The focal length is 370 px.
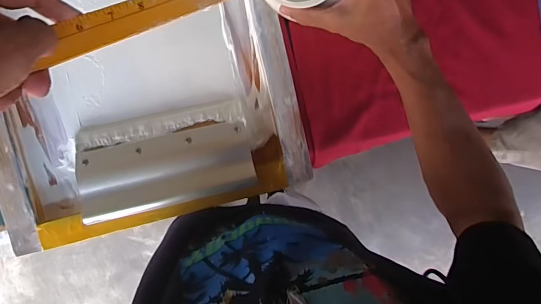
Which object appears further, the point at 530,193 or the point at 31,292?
the point at 530,193

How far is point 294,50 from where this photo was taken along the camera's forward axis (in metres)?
0.60

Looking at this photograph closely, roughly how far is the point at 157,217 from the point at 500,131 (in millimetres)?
1100

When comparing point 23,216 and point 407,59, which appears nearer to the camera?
point 407,59

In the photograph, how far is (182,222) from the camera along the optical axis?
70.0 cm

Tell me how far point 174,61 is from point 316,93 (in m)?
0.23

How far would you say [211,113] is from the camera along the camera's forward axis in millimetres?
574

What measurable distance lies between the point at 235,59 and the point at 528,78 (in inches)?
21.15

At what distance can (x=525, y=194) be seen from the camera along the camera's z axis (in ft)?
6.21

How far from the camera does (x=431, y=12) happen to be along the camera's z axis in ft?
2.18

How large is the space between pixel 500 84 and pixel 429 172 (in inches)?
14.13

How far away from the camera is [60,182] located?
0.57 metres

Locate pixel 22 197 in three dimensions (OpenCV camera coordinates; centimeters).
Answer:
(-36.1, 6.6, 53.4)

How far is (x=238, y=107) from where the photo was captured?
22.84 inches

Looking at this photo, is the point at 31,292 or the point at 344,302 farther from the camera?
the point at 31,292

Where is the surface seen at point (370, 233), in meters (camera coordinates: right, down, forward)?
(0.445, 0.367, 1.641)

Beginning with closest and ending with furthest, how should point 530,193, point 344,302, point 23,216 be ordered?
point 344,302
point 23,216
point 530,193

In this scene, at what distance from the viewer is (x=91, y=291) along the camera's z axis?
145.5 centimetres

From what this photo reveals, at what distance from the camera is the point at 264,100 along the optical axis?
60.0cm

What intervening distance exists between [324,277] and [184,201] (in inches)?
12.28

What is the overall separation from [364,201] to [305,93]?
3.717 feet

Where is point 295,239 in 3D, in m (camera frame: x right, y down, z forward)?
(0.027, 0.095, 0.400)

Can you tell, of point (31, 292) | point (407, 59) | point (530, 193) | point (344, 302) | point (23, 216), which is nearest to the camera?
point (344, 302)
